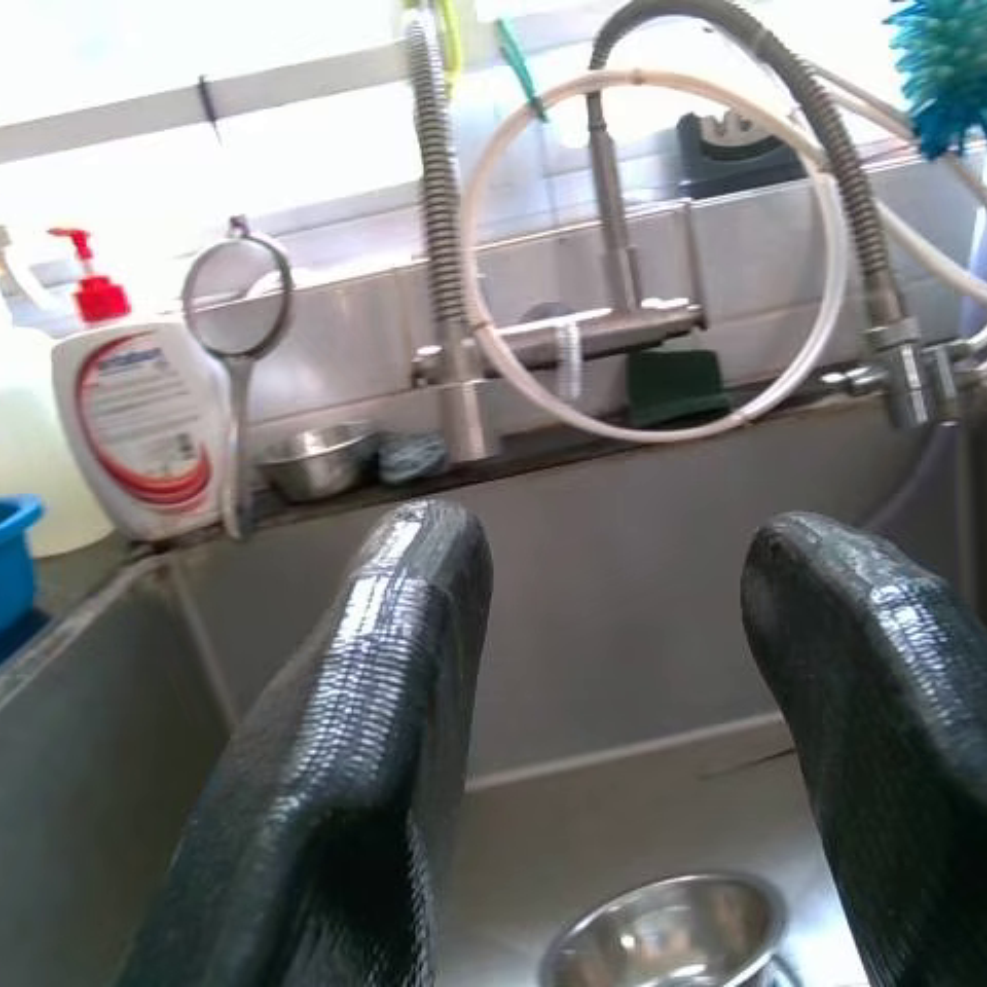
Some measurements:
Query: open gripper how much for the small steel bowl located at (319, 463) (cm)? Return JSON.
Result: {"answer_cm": 7.0}
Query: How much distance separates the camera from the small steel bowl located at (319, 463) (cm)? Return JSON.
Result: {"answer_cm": 49.8}
